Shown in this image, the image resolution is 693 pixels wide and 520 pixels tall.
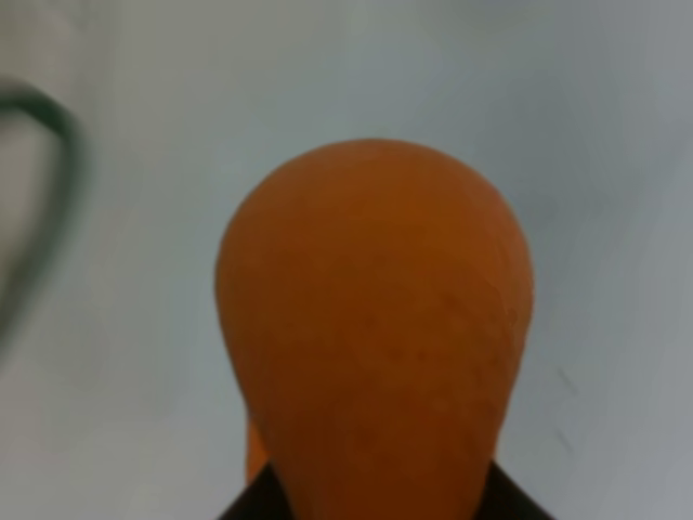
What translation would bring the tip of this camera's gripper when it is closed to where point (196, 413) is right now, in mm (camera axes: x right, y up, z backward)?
(-90, -57, -259)

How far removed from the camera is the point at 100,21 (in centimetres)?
37.3

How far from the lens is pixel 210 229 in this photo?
37.4 cm

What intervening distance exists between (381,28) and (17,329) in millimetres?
269

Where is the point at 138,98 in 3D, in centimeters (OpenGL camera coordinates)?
(-11.8, 9.2, -37.3)

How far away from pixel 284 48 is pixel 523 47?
5.05 inches

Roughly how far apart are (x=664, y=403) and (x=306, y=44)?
0.270 metres

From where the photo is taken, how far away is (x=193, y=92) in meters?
0.370

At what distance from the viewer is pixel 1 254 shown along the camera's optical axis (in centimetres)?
37.2

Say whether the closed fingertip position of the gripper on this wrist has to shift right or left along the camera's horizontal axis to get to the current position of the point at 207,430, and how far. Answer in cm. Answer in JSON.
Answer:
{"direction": "left", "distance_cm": 8.3}

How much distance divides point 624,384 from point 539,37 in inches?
7.40

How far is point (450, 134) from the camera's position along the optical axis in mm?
357

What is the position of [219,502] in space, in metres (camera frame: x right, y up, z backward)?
(-0.074, -0.137, -0.379)

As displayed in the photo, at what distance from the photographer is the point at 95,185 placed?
37.9 centimetres

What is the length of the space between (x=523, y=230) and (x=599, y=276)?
0.046m

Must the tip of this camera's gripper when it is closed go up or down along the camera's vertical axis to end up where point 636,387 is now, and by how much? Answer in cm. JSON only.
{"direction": "down", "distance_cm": 3.7}

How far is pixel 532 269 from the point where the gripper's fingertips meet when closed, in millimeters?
252

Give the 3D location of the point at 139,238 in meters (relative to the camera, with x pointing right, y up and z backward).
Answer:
(-0.120, 0.013, -0.378)

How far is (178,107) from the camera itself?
372 mm

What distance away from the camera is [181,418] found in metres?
0.380

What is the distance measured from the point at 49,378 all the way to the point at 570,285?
300 mm

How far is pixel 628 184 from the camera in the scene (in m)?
0.348
